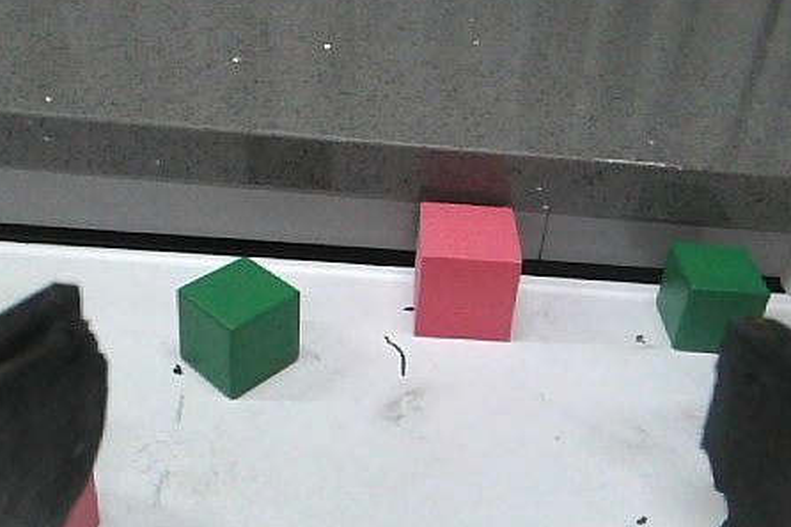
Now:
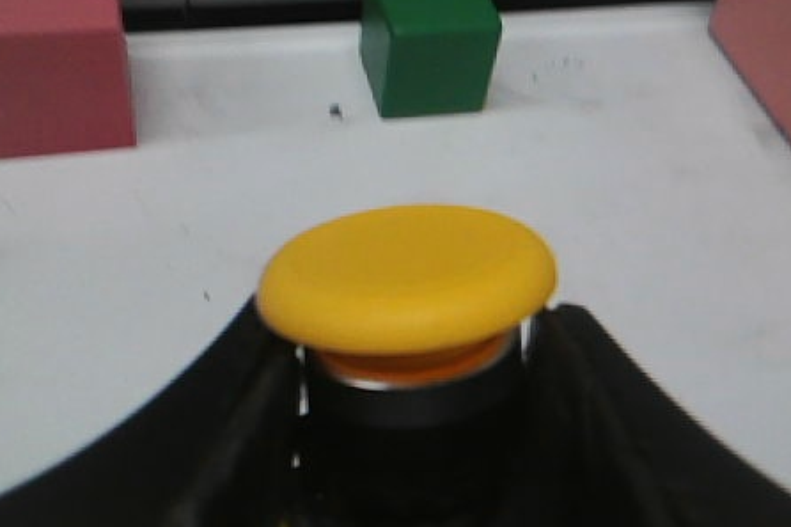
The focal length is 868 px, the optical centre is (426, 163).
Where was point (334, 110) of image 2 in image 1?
[639, 338]
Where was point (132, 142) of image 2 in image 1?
[507, 339]
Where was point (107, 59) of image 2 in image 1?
[509, 282]
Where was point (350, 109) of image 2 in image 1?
[650, 339]
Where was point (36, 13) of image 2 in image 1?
[476, 249]
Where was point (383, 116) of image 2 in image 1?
[674, 346]
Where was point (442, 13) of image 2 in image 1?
[723, 282]
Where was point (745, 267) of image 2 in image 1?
out of view
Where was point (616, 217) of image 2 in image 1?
out of view
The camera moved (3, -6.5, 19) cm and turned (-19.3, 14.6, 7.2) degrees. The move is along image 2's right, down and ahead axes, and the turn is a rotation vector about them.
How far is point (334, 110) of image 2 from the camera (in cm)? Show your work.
In image 1: (639, 338)
Lens distortion: small
Without the rotation = (639, 338) rotated by (19.3, -14.6, -7.2) degrees = (413, 28)
Shift in y = 28 - 110 = -82 px
Pixels from centre = 28 - 163 = -135 px
Depth = (focal length × move down - pixels from centre × move ahead) / shift = (868 × (-6.5) - (-135) × 19) / (-82) = (-5642 - (-2565)) / (-82) = -3077 / (-82) = 37.5 cm
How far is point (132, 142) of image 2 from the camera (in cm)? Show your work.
In image 1: (507, 339)
Lens distortion: small
Without the rotation = (507, 339) rotated by (19.3, -14.6, -7.2) degrees = (286, 46)
Shift in x = 286 - 132 = 154 px
Pixels from centre = 286 - 426 = -140 px
Depth = (focal length × move right - pixels from centre × move ahead) / shift = (868 × 3 - (-140) × 19) / 154 = (2604 - (-2660)) / 154 = 5264 / 154 = 34.2 cm
